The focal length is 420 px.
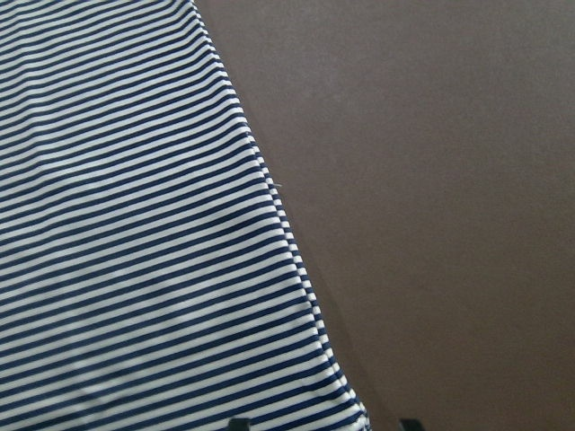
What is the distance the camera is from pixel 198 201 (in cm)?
21.5

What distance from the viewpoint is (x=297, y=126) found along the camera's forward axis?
0.224 meters

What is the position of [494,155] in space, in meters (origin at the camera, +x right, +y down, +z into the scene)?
(0.104, -0.029, 0.209)

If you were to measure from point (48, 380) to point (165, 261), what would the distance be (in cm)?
7.8

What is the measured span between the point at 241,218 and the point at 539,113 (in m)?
0.162

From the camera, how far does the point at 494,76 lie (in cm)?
22.1

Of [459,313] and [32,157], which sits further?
[32,157]

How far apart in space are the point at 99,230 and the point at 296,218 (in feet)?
0.337

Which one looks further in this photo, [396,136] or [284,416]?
[396,136]

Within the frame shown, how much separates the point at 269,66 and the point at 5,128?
154mm

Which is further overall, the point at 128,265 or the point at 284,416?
the point at 128,265

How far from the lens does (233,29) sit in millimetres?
243

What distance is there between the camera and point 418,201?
207mm

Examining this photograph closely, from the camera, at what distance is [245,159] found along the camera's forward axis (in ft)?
0.708

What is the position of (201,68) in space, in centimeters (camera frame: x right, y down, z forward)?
(-4.9, -8.2, 23.4)

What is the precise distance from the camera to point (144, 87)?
0.767 feet

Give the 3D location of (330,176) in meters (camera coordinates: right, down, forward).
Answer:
(0.022, -0.020, 0.215)

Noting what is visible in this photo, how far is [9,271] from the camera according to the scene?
21.4 centimetres

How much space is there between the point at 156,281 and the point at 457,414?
151 mm

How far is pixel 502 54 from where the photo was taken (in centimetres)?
22.3

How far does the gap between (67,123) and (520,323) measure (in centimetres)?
25.4
